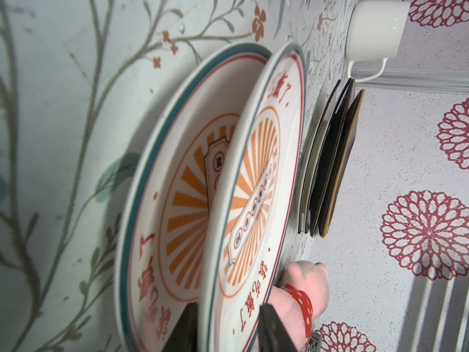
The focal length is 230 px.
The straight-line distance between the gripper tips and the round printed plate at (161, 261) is 3.6 centimeters.
